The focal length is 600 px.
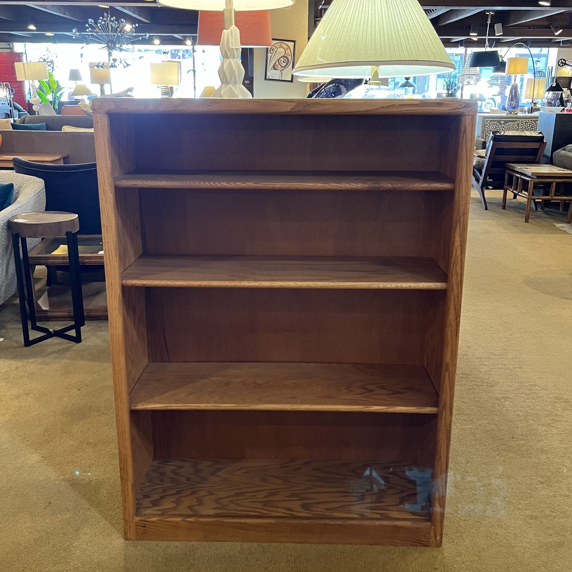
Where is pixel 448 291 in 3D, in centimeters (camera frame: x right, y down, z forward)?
(45, 2, 167)

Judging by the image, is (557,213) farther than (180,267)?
Yes

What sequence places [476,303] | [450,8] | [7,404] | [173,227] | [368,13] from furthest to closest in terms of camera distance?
[450,8]
[476,303]
[7,404]
[173,227]
[368,13]

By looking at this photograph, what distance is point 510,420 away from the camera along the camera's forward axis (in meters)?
2.60

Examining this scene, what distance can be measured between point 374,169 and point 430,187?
31 centimetres

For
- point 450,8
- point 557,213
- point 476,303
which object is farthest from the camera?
point 450,8

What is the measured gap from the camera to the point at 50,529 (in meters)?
1.92

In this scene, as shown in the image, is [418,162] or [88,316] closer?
[418,162]

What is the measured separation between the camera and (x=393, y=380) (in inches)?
75.9

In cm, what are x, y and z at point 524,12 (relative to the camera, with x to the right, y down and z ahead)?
(410, -469, 1024)

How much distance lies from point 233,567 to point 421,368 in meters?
0.87

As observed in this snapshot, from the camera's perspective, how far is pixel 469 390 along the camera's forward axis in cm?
287

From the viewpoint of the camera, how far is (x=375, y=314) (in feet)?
6.62

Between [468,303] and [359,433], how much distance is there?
7.02ft

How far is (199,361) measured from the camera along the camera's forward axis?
2.09m

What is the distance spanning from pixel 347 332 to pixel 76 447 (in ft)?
3.88

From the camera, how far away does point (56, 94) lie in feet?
42.2

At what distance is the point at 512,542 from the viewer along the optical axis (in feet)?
6.23

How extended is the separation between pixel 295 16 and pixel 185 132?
7.63 ft

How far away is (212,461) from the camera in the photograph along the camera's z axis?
219cm

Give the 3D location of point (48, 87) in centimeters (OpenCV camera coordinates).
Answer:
(-475, -396, 1188)

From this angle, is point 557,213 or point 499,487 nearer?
point 499,487

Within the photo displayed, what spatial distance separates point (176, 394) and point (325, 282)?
23.3 inches
